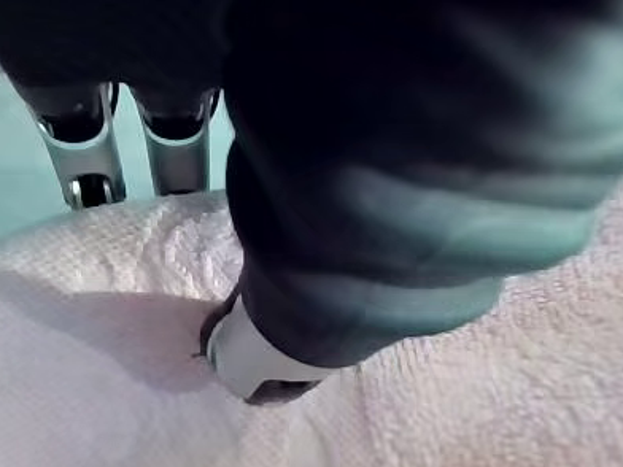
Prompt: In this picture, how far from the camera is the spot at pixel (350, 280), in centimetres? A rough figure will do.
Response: about 7 centimetres

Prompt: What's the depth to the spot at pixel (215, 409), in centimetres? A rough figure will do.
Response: about 12 centimetres

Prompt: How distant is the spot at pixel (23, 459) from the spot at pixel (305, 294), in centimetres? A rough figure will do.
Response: about 11 centimetres

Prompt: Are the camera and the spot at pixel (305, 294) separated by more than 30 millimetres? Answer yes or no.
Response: yes

